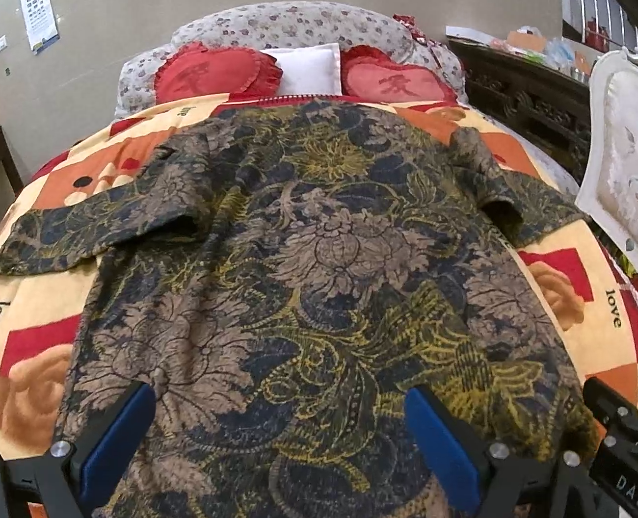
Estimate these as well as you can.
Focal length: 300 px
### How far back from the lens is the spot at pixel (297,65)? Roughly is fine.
Approx. 0.80m.

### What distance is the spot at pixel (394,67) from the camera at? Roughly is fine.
Approx. 0.89m.

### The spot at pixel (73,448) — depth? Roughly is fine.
Approx. 0.05m.

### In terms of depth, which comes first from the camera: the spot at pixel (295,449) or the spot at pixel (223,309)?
The spot at pixel (295,449).

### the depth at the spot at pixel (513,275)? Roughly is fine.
Approx. 0.25m.

